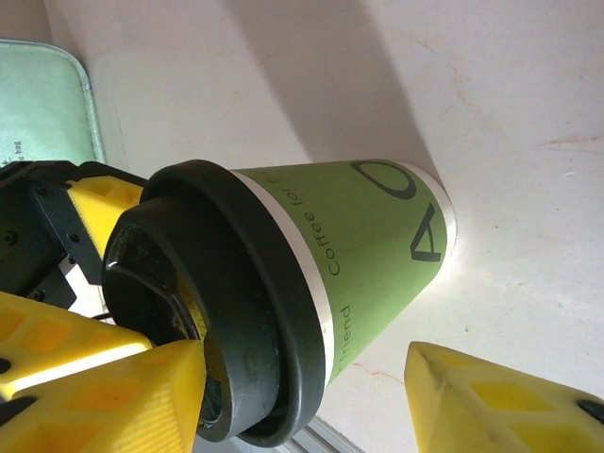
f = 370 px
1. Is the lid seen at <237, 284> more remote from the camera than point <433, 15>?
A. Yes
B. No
B. No
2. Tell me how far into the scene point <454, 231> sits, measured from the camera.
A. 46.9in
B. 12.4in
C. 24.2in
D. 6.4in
D. 6.4in
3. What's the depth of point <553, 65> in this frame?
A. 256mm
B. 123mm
B. 123mm
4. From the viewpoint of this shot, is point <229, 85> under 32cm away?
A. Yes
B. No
A. Yes
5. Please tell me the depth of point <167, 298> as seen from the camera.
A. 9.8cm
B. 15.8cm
A. 9.8cm
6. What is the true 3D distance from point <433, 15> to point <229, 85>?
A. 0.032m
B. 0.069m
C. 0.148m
C. 0.148m
